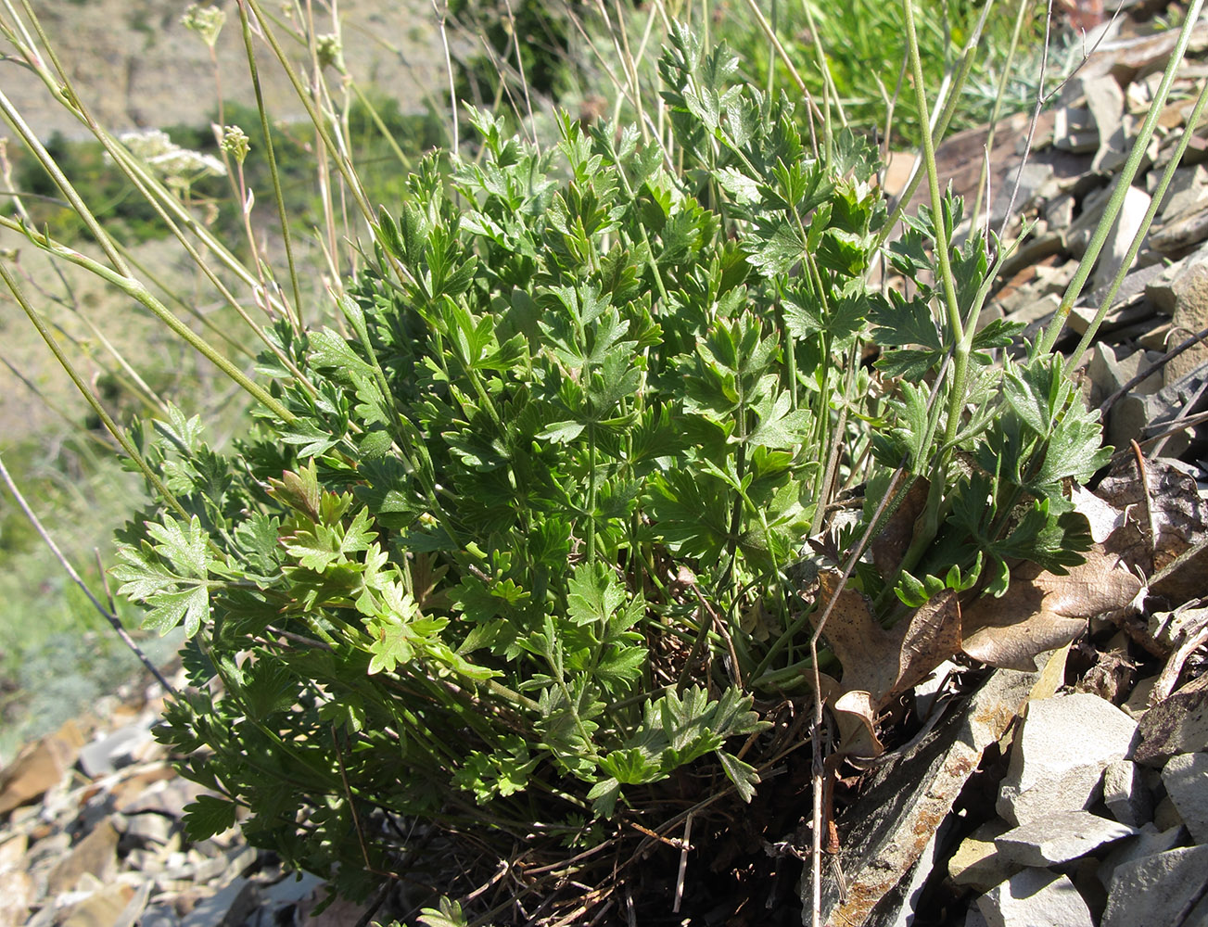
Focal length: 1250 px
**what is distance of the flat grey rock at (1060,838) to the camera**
Roughly 17.7 inches from the viewpoint.

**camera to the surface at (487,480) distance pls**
I'd estimate 18.4 inches.

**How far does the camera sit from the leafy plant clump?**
18.0 inches, roughly.

